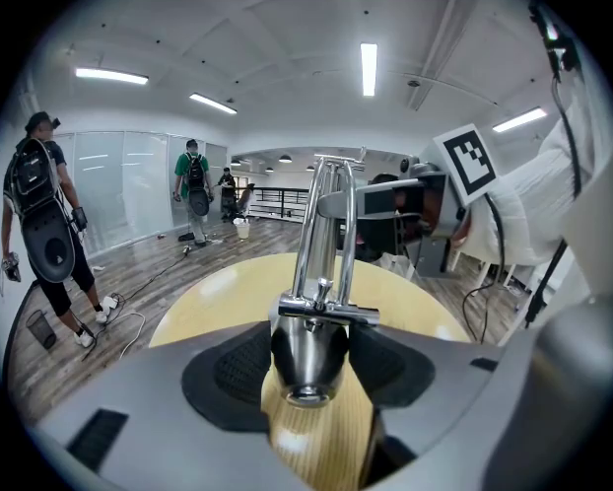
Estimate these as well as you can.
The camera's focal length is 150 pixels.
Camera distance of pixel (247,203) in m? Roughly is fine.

approx. 3.7 metres

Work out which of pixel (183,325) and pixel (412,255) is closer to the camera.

pixel (412,255)

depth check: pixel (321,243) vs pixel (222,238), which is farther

pixel (222,238)

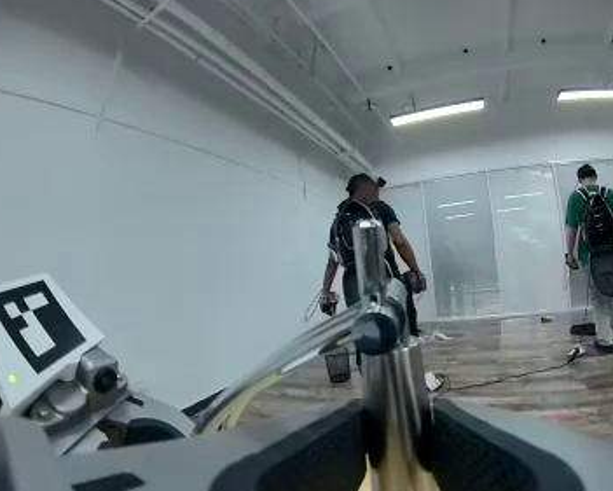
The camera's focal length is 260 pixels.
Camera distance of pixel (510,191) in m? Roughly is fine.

approx. 3.3 metres

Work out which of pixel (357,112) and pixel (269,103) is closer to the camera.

pixel (269,103)

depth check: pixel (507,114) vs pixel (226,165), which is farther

pixel (507,114)

